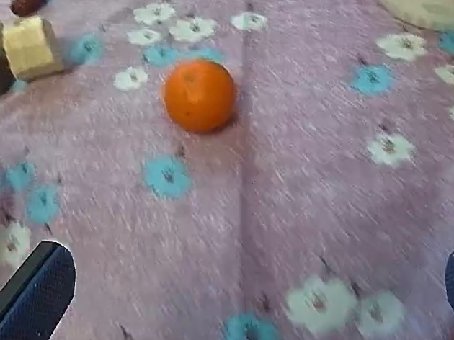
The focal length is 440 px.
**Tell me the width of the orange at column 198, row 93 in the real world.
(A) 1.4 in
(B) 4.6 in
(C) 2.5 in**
A

